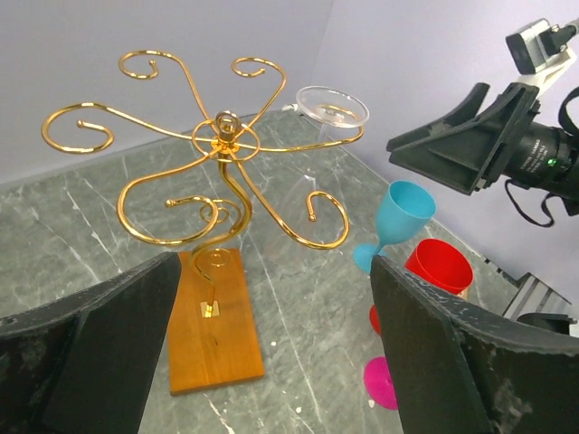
Along the camera's viewing axis, how much farther is point [388, 107] than point [526, 211]? In centimetres, please. Number only.
Answer:
13.5
How far are point [558, 131] and point [270, 35] from each other? In centimetres, please. Number only.
Answer:
63.3
How far is point [388, 107] away from point [526, 211]? In centimetres, please. Number only.
Answer:
37.1
In terms of distance to the camera, which is greater: point [27, 152] or point [558, 131]?
Answer:
point [27, 152]
What's the distance from my viewpoint to point [438, 22]? In centimetres, please. Number only.
Answer:
68.7
Let me know whether point [547, 117] is farther from the camera than 40 centimeters.
Answer:
yep
How far back from the lens is point [270, 35]? In centimetres, please. Number only.
Answer:
78.5
